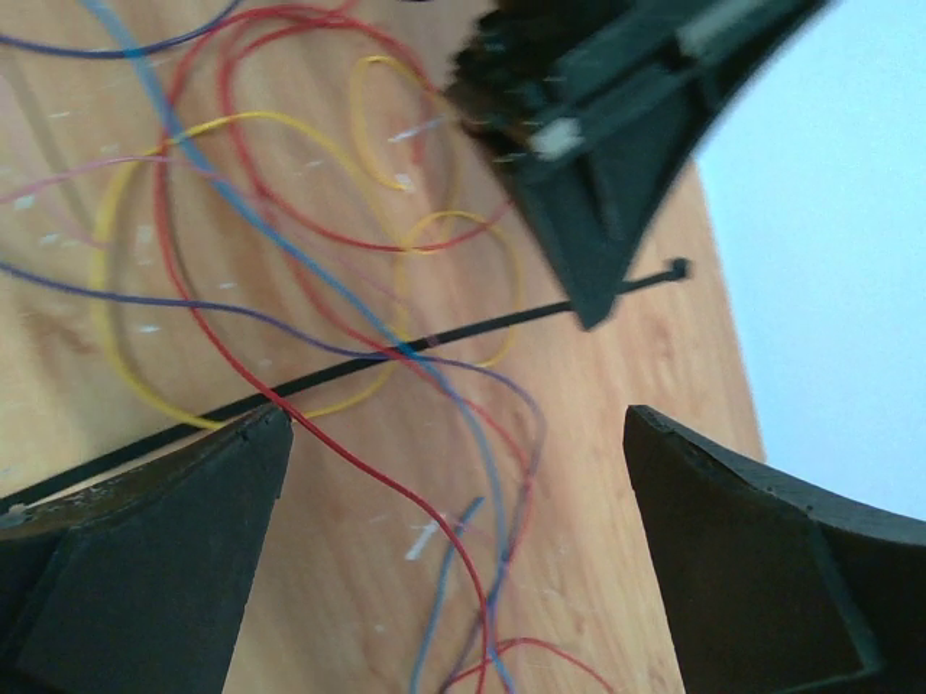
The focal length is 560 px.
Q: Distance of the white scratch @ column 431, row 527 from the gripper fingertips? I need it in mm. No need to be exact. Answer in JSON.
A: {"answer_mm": 116}
